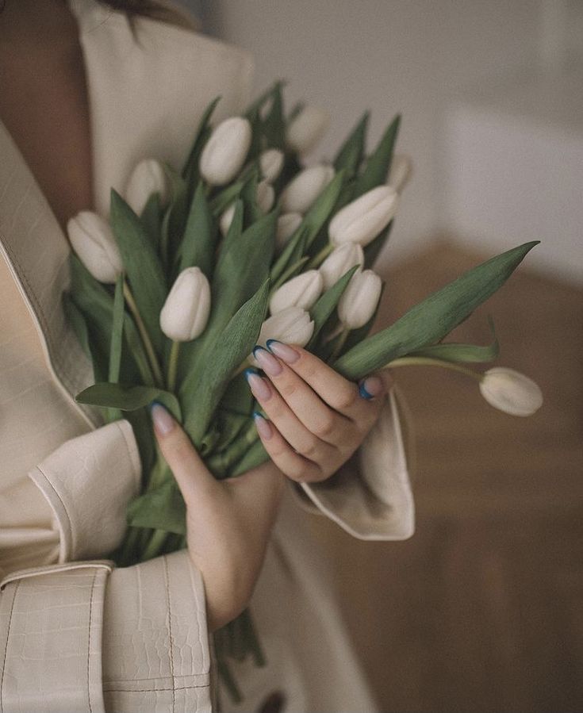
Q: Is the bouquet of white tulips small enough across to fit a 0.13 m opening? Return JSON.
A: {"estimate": false}
